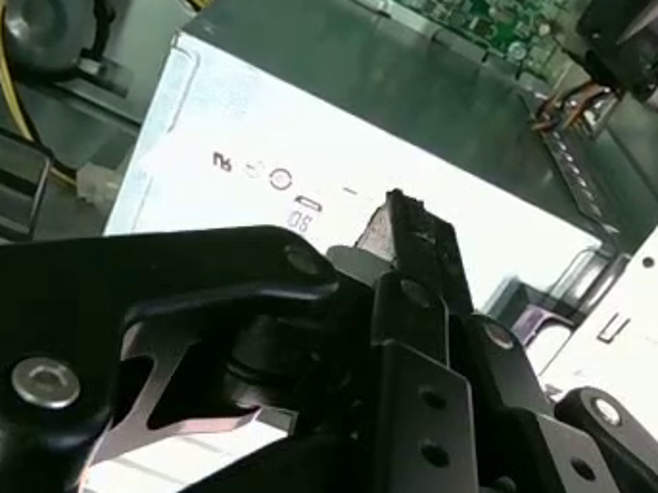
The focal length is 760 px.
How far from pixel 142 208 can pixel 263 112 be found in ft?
0.156

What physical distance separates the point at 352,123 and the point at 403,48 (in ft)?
0.355

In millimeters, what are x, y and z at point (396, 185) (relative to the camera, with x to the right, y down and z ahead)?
(19, -17, 218)

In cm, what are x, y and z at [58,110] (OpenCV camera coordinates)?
(-12.3, -6.2, 35.4)

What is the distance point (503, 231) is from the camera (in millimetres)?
222

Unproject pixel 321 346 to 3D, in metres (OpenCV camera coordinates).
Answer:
(-0.001, 0.015, 0.116)

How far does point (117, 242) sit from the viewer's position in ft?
0.339

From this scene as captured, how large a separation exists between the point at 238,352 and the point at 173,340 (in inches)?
0.53

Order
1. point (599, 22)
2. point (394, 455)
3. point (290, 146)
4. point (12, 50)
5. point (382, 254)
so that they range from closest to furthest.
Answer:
point (394, 455)
point (382, 254)
point (290, 146)
point (599, 22)
point (12, 50)

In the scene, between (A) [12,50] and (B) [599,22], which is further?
(A) [12,50]

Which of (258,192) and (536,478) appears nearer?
(536,478)

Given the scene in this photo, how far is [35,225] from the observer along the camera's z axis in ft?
0.829

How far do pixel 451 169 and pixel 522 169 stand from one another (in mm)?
40

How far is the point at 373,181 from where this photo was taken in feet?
0.714

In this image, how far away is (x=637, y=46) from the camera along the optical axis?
0.779 feet

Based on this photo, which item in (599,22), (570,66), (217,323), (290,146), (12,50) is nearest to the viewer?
(217,323)

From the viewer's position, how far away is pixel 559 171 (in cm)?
26.1

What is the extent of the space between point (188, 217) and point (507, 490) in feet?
0.496

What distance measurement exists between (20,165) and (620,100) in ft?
0.721

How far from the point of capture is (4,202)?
231 mm

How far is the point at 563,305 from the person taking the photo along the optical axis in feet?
0.750

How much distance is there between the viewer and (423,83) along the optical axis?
0.905ft

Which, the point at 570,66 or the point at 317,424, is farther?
the point at 570,66
